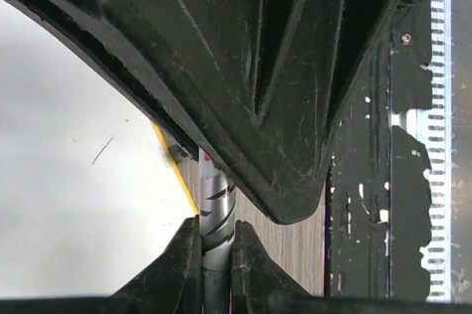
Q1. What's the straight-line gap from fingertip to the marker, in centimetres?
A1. It's 3.6 cm.

